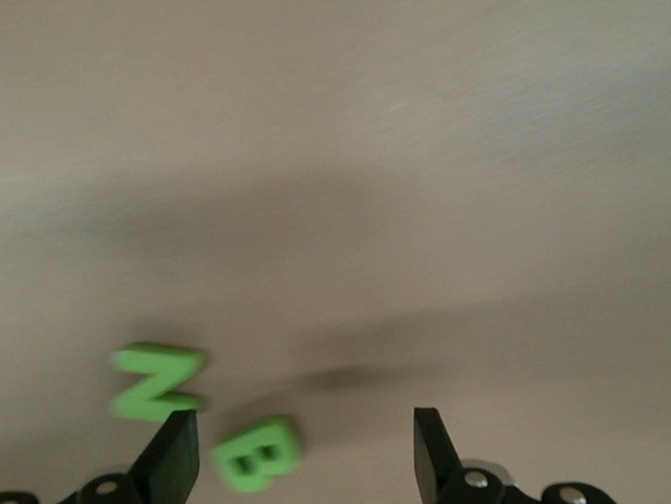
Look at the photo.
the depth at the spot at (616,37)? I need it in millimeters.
175 millimeters
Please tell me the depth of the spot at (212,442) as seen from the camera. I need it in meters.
0.207 meters
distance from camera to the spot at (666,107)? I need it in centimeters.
17.8 centimeters
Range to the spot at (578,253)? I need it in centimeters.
18.8 centimeters
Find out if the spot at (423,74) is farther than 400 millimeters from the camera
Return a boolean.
false
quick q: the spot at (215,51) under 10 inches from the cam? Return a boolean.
true
